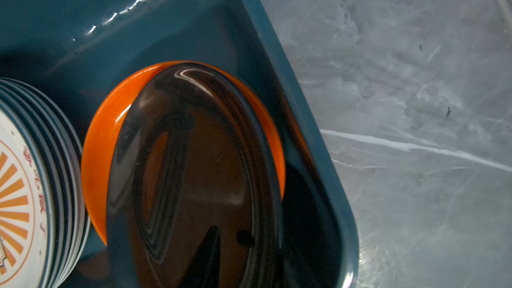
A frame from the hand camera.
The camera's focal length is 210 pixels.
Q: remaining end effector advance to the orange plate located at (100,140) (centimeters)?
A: 7.5
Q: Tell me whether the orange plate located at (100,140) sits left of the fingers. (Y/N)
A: Y
